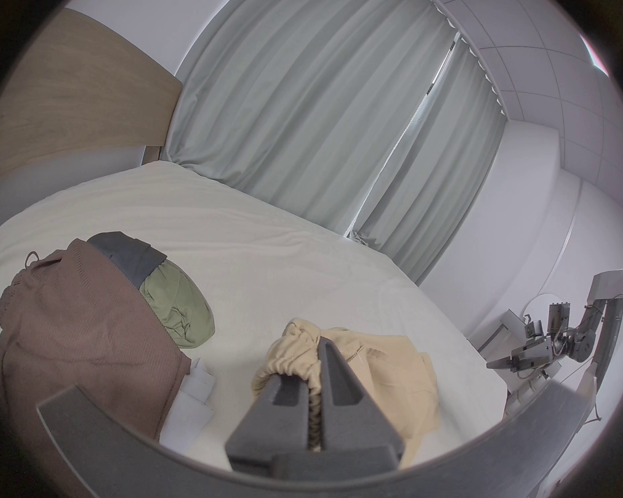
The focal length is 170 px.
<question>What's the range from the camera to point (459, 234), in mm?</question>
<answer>1648 mm</answer>
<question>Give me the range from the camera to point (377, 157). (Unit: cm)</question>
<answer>112.6 cm</answer>
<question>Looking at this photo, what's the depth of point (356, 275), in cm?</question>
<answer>74.5 cm</answer>
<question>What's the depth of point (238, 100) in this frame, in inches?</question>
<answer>29.4 in</answer>
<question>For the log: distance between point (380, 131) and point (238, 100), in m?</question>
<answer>0.950 m</answer>
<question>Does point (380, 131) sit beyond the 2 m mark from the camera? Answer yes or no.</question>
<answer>no</answer>
